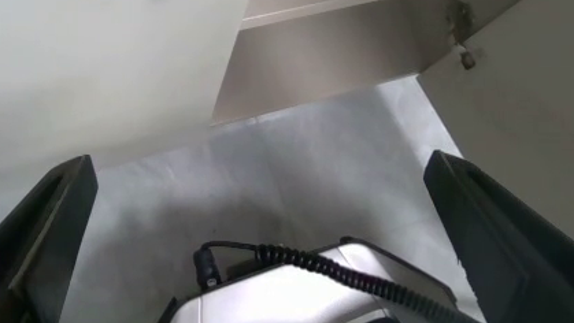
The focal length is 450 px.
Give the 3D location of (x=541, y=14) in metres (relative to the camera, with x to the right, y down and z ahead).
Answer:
(0.266, -0.155, 0.510)

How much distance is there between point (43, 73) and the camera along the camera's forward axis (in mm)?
235

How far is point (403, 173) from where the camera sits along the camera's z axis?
0.826 metres

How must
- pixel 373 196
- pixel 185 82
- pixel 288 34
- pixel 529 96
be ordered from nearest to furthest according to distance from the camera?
pixel 185 82, pixel 529 96, pixel 288 34, pixel 373 196

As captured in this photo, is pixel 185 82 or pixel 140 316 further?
pixel 140 316

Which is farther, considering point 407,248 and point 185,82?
point 407,248

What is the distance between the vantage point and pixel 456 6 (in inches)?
24.03

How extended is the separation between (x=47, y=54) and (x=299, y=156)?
1.861 ft

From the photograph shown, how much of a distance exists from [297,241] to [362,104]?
10.61 inches

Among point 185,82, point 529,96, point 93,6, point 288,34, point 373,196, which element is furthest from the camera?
point 373,196

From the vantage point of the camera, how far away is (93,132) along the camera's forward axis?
0.362 metres

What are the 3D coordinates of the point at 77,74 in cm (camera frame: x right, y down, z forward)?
(-12.5, -5.2, 25.3)

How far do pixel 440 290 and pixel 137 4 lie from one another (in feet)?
1.708

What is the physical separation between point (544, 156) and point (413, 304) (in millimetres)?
241

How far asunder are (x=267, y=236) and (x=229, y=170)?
126 millimetres

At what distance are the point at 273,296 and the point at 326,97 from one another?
299mm

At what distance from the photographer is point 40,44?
0.685 feet

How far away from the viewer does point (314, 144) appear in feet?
2.551

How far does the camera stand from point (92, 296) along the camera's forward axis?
0.633 meters

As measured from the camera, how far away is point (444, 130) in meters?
0.863

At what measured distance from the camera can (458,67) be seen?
64.4cm

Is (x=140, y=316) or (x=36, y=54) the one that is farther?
(x=140, y=316)

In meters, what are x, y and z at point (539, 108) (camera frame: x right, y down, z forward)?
(0.293, -0.061, 0.561)
